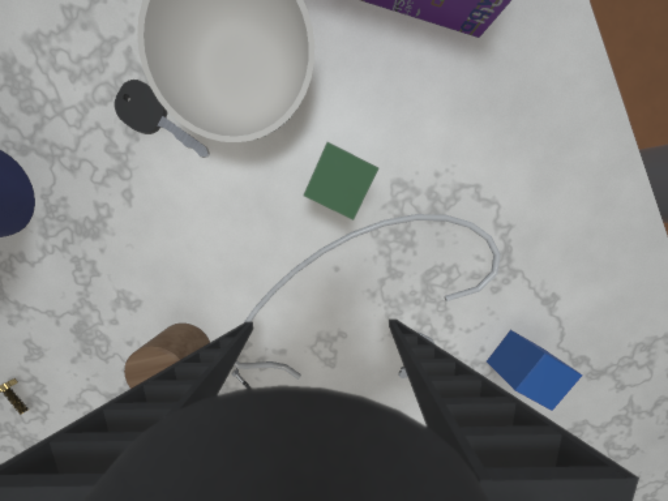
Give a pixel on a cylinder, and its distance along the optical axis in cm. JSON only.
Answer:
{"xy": [163, 351], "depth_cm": 14.0}

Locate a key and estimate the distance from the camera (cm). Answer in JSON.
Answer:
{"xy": [150, 114], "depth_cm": 14.2}

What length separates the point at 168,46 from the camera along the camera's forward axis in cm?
12.6

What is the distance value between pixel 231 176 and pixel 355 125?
84 millimetres

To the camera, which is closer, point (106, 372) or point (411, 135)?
point (411, 135)

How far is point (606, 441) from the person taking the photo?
19.0cm

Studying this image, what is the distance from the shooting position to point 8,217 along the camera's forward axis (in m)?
0.143

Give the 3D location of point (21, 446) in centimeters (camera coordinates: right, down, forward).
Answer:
(-24.6, 15.5, 18.8)

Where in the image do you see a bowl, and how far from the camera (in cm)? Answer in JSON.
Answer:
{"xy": [227, 63], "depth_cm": 13.7}

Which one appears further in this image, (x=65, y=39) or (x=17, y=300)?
(x=17, y=300)

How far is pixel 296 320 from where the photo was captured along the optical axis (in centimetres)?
17.0

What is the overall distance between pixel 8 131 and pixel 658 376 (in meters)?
0.476

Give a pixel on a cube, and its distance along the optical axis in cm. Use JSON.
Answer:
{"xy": [341, 180], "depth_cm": 12.4}

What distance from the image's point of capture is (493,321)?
0.561 ft

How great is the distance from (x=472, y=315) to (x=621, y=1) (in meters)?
1.210

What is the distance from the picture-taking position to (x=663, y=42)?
726 millimetres

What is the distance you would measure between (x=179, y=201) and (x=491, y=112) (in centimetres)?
20.4

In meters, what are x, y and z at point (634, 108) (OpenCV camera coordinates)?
(0.957, -0.450, 0.759)

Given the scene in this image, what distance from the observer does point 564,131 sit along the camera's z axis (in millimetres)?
148

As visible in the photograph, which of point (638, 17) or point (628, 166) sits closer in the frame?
point (628, 166)

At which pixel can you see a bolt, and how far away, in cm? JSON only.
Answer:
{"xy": [240, 379], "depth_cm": 17.4}

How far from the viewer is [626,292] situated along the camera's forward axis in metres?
0.168
